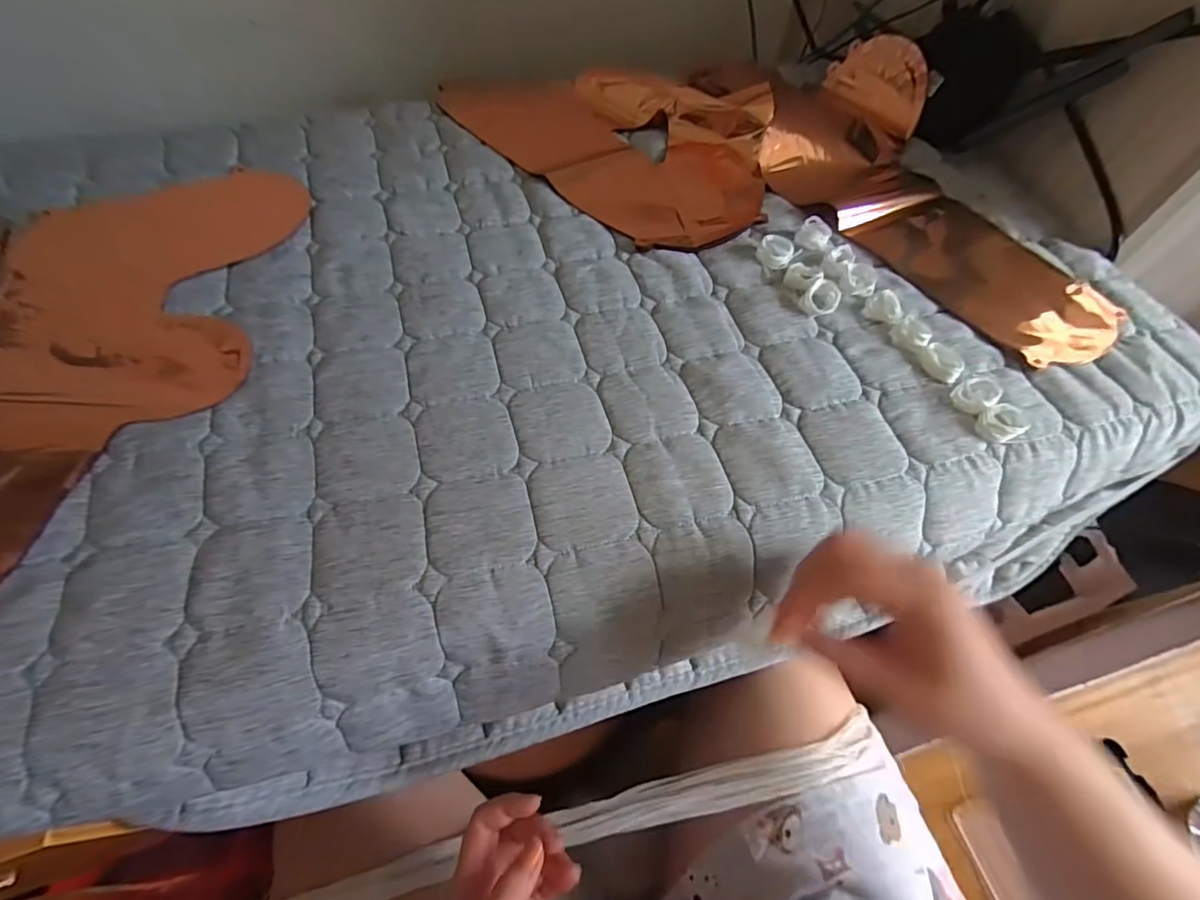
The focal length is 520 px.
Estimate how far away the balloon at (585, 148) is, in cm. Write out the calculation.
Edge pixels: (437, 97), (768, 127)
Physical size: about 33.9 cm
Size in pixels = sqrt((768 - 437)^2 + (127 - 97)^2) = 332 px
Distance = focal length * physical size / size in pixels = 520 * 33.9 / 332 = 53.1 cm
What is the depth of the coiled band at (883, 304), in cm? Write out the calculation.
Edge pixels: (861, 311), (903, 311)
Physical size: about 3.5 cm
Size in pixels = 903 - 861 = 42 px
Distance = focal length * physical size / size in pixels = 520 * 3.5 / 42 = 43.3 cm
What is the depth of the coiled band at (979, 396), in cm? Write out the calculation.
Edge pixels: (953, 405), (997, 383)
Physical size: about 3.6 cm
Size in pixels = sqrt((997 - 953)^2 + (405 - 383)^2) = 49 px
Distance = focal length * physical size / size in pixels = 520 * 3.6 / 49 = 38.2 cm
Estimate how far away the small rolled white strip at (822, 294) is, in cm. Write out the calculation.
Edge pixels: (835, 284), (806, 313)
Physical size: about 3.4 cm
Size in pixels = sqrt((835 - 806)^2 + (313 - 284)^2) = 41 px
Distance = focal length * physical size / size in pixels = 520 * 3.4 / 41 = 43.1 cm
